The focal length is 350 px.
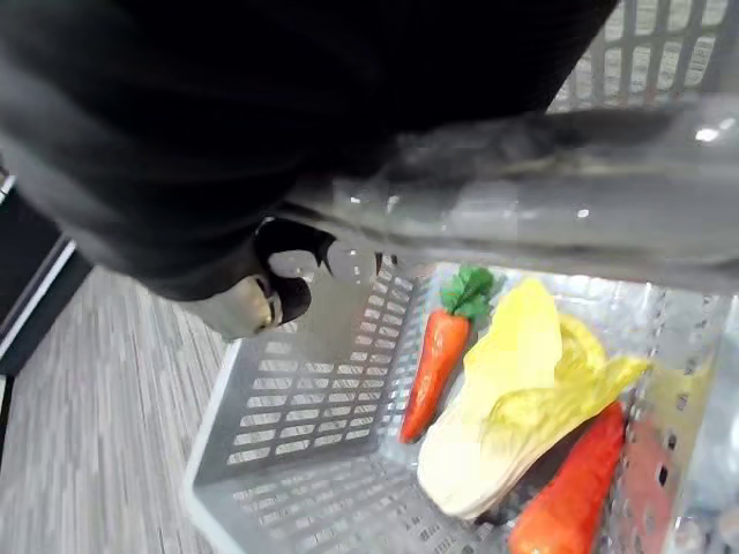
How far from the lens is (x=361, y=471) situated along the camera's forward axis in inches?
12.05

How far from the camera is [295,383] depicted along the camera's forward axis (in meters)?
0.28

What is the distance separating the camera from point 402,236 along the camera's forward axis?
0.07 m

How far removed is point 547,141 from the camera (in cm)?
5.3

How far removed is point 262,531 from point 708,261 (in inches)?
9.89

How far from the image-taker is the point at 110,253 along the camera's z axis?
0.215ft

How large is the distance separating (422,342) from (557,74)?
1.018 ft

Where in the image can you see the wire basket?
(288, 416)

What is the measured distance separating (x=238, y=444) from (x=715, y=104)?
0.29 metres

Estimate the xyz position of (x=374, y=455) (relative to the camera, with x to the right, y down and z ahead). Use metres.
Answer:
(0.014, 0.161, 0.339)

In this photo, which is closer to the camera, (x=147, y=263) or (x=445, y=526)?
(x=147, y=263)

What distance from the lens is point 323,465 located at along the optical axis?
0.979ft

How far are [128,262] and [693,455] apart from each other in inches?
7.08

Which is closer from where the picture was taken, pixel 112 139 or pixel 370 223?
pixel 112 139

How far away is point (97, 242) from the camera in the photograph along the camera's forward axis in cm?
6.3

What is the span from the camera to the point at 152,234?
62 mm

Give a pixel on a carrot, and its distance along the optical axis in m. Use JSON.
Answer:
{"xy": [438, 359], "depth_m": 0.322}

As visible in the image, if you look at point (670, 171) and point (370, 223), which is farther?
point (370, 223)

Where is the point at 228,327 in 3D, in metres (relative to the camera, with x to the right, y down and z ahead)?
(-0.039, 0.011, 0.102)
